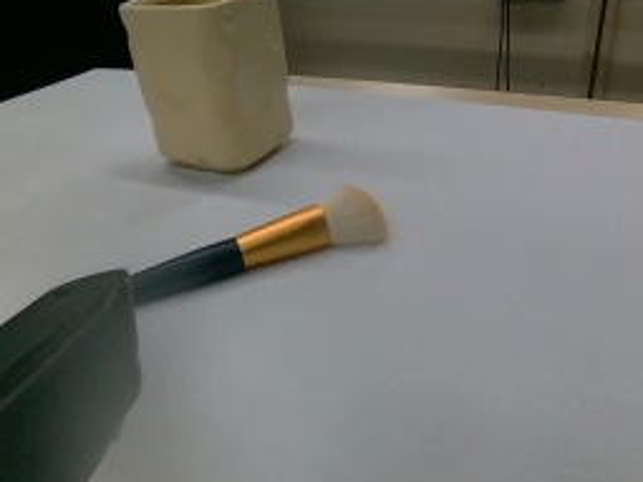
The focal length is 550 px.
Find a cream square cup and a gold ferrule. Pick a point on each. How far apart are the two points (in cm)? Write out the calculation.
Cream square cup: pixel (202, 39), depth ≈ 32.0 cm
Gold ferrule: pixel (296, 233), depth ≈ 27.7 cm
Gap across the image ≈ 13.0 cm
Depth gap = 32.0 − 27.7 = 4.3 cm
Distance = √(gap across the image² + depth gap²) = √(13.0² + 4.3²) = 13.7 cm
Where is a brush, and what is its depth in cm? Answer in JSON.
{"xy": [344, 220], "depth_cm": 28.0}
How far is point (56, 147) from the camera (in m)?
0.449
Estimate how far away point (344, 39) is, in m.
1.633
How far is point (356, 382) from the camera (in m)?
0.208
